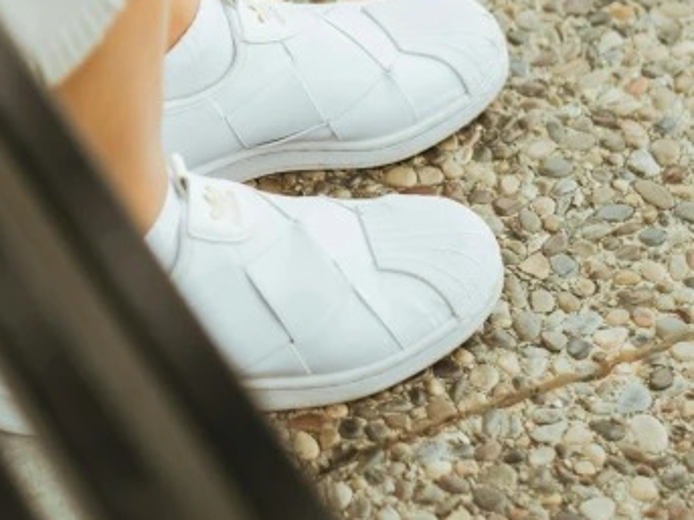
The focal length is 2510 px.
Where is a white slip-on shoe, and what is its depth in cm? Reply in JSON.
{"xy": [316, 290], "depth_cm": 114.0}
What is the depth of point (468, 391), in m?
1.168
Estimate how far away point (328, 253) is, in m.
1.151
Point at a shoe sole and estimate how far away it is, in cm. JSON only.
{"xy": [276, 387], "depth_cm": 114.6}
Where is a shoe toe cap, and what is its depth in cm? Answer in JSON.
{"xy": [434, 251], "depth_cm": 117.1}
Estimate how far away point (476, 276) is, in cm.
117.2
